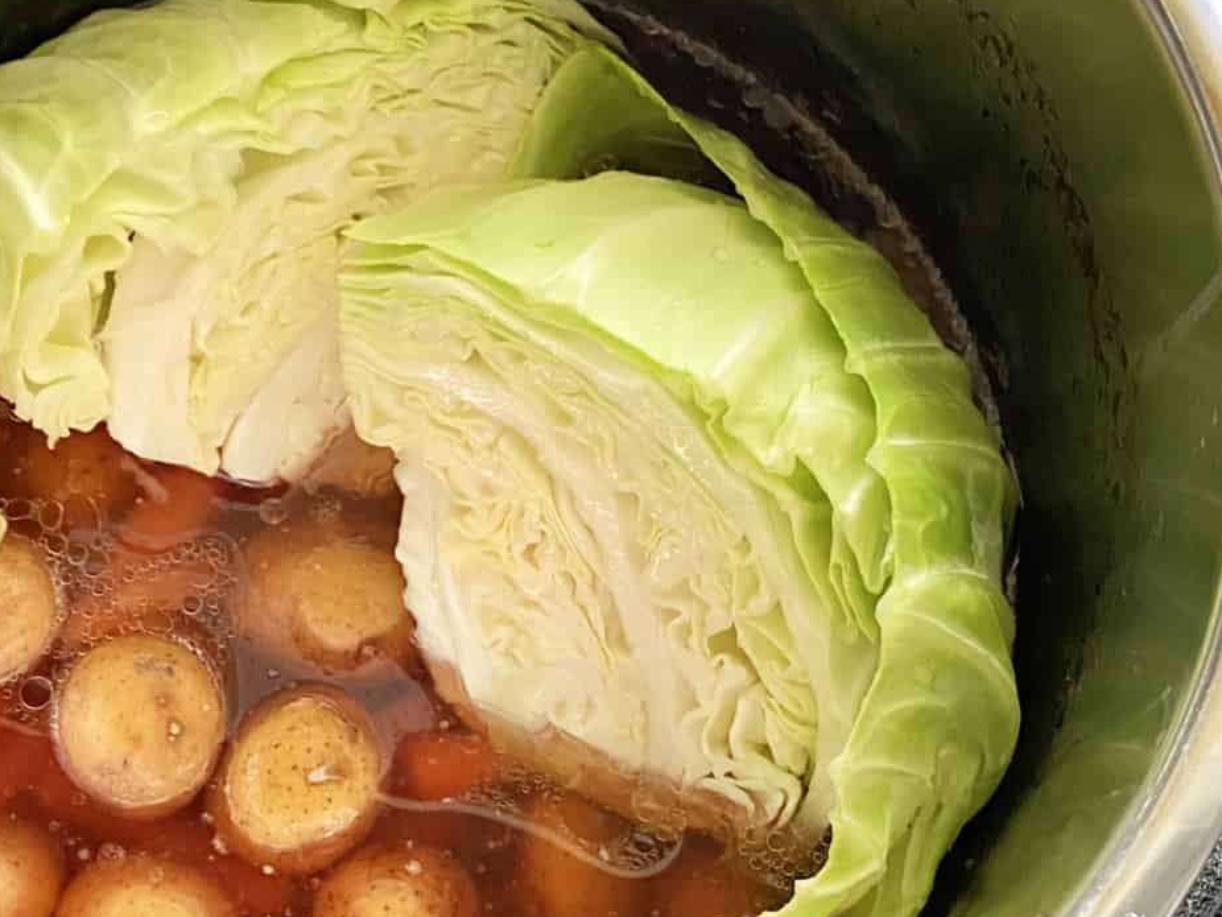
How long is the quartered cabbage @ (x=696, y=505) in actual size?
A: 287 mm B: 1029 mm C: 544 mm D: 152 mm
Answer: D
With the gripper opened to 220 mm, will the quartered cabbage @ (x=696, y=505) fit between the fingers?
A: Yes B: No
Answer: A
